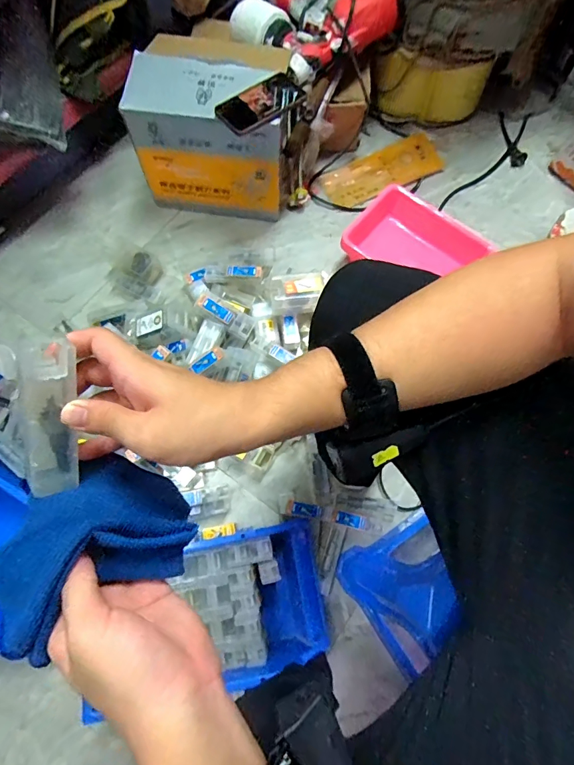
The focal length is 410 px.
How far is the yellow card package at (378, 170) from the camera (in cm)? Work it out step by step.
Opposite edges: (318, 195), (434, 146)
True size ≈ 31.3 cm
Apparent size = √((434 - 318)² + (195 - 146)²) = 126 px
Depth = focal length × true size / apparent size = 410 × 31.3 / 126 = 101.8 cm
